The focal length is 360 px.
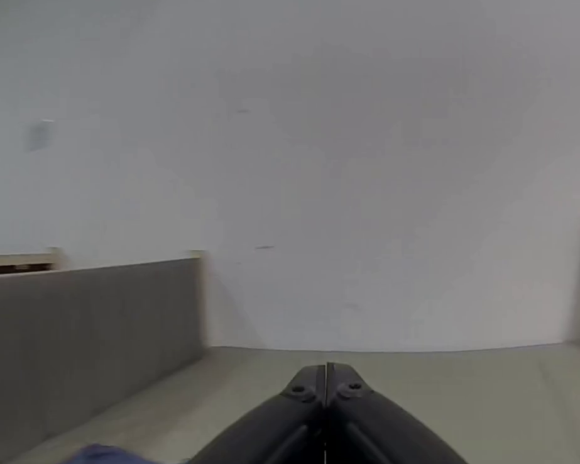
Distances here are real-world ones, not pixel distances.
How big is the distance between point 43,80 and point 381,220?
2.053 m

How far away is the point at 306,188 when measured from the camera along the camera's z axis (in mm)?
1320

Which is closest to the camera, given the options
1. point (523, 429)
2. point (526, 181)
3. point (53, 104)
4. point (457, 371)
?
point (523, 429)

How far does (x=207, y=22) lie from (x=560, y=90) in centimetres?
156.0

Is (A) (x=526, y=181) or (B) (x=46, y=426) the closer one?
(B) (x=46, y=426)

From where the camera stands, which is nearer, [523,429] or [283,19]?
[523,429]

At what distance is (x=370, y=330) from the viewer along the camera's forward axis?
125.7 centimetres

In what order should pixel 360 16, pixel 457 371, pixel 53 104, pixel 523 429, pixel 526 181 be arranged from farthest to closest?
pixel 53 104 → pixel 360 16 → pixel 526 181 → pixel 457 371 → pixel 523 429

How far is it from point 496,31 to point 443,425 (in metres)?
1.426

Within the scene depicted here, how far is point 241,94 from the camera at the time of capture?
1.387 metres

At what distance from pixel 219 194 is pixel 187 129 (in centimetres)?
32.8

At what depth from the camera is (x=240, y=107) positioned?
1388mm

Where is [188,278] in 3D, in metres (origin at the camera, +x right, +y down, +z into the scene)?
(-0.369, 0.167, 1.260)

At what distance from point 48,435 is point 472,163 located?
1497mm

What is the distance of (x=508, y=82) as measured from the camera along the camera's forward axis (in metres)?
1.133

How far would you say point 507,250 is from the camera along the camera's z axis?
1138 millimetres

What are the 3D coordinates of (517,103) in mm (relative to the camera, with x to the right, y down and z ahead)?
(866, -494, 1125)

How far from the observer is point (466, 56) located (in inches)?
46.23

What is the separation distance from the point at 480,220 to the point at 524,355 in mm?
508

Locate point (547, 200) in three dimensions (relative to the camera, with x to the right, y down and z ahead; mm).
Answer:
(956, -113, 1097)

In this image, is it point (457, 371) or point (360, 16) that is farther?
point (360, 16)

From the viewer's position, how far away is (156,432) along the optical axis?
0.689 m

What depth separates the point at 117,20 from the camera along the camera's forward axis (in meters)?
1.568
